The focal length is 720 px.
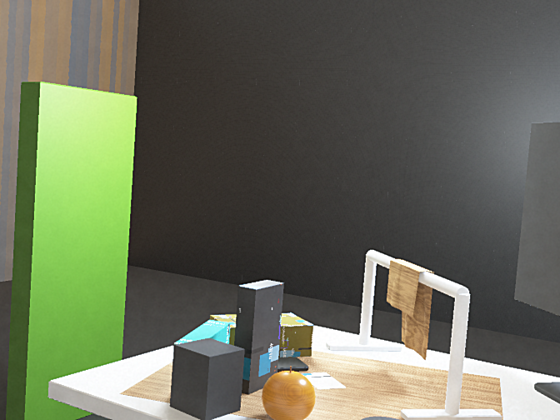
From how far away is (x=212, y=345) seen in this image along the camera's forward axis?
1.103m

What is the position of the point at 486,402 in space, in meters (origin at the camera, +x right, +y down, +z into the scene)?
(0.353, 0.331, 1.234)

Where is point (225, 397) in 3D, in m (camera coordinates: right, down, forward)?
(-0.082, 0.282, 1.075)

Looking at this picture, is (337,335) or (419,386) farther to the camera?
(337,335)

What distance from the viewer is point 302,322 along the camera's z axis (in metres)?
1.445

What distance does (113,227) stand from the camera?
2658 mm

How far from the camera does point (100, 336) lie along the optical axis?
2656 millimetres

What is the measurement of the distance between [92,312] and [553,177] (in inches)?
69.17

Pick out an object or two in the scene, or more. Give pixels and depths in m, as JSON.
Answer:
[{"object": "card", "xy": [323, 381], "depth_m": 1.282}, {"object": "box", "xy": [207, 378], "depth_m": 1.044}]

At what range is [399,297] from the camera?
4.325ft

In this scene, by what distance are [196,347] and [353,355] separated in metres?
0.485

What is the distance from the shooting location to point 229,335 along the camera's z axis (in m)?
1.360

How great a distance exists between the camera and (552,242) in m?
1.428

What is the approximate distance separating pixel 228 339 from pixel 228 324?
31 mm

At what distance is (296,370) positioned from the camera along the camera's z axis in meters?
1.328

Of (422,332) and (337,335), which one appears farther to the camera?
(337,335)

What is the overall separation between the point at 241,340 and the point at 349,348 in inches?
15.24

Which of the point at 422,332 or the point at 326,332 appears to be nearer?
the point at 422,332
